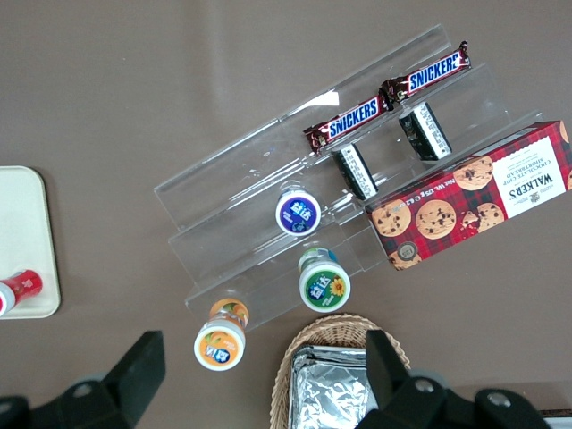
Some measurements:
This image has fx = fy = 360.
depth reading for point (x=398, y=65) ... 54.5 centimeters
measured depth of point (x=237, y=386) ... 63.3 centimeters
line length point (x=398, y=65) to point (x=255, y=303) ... 42.1 centimeters
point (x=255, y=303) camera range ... 52.6 centimeters
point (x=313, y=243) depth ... 52.1 centimeters
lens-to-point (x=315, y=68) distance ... 54.7 centimeters
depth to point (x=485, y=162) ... 39.8 centimeters
